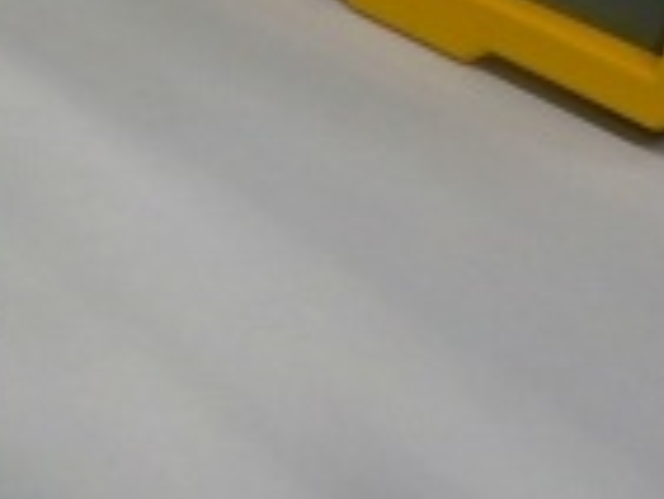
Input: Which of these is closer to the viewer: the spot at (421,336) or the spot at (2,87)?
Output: The spot at (421,336)
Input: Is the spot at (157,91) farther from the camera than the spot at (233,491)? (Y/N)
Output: Y
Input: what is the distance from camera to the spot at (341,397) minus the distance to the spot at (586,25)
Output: -4.2 inches
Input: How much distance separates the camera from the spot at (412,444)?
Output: 8.5 inches
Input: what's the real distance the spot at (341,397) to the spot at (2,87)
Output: 5.7 inches
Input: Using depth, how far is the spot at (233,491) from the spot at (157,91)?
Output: 5.7 inches
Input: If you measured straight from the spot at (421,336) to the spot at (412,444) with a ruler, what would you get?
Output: 1.3 inches
